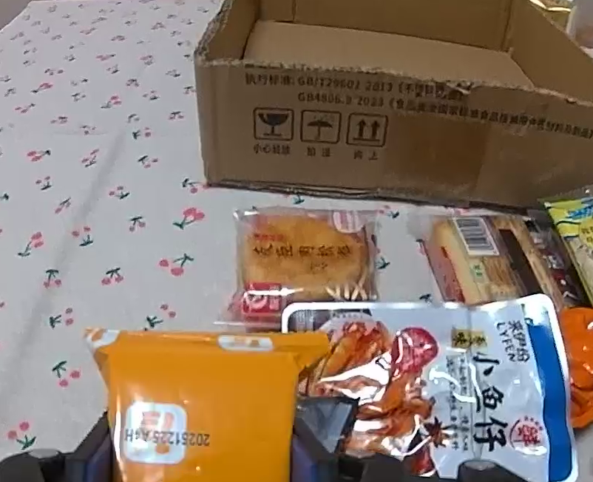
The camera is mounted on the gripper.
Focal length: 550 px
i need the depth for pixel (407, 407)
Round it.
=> 8 in
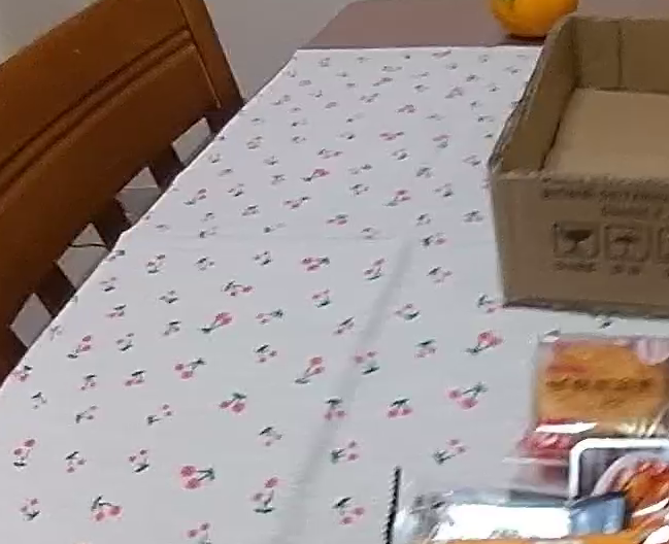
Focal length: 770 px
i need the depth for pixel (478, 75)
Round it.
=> 24 in
